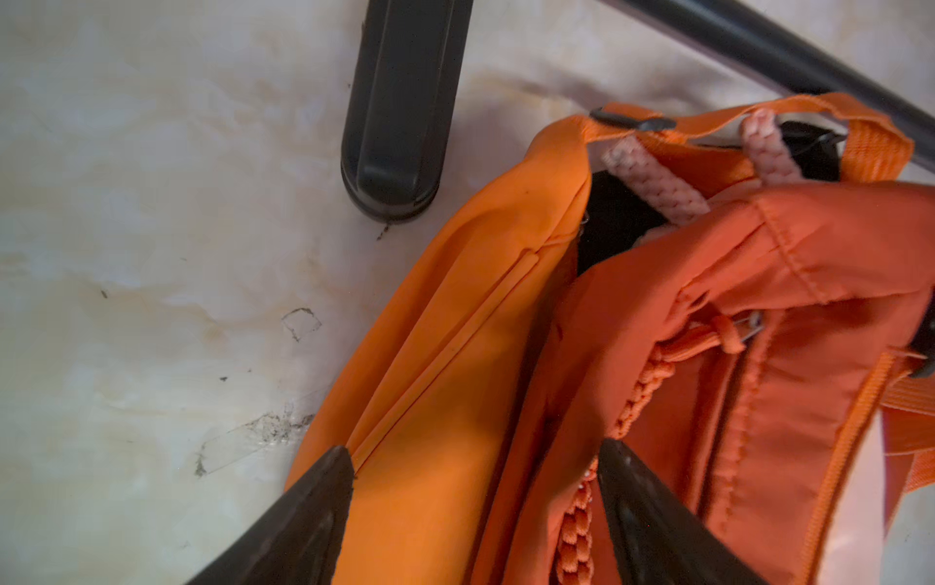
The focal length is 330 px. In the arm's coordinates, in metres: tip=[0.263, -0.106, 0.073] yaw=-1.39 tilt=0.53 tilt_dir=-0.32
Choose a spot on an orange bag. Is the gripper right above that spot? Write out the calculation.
Orange bag: at (472, 437)
Spot straight below the gripper: (458, 440)
Gap right in the picture ~ 0.005 m
Gap up in the picture ~ 0.000 m
Picture right, in the arm's axes = (cos(yaw), sin(yaw)) = (cos(-1.39), sin(-1.39)) = (0.180, -0.984)
Picture up, in the arm's axes = (-sin(yaw), cos(yaw)) = (0.984, 0.180)
Move = gap right * picture right + gap up * picture up = 0.005 * (0.180, -0.984) + 0.000 * (0.984, 0.180) = (0.001, -0.005) m
Goal = tip + move = (0.263, -0.106) + (0.001, -0.005) = (0.264, -0.111) m
Length of the move = sqrt(0.001**2 + (-0.005)**2) = 0.005 m
Lined up (within 0.02 m)? 0.005 < 0.02, so yes
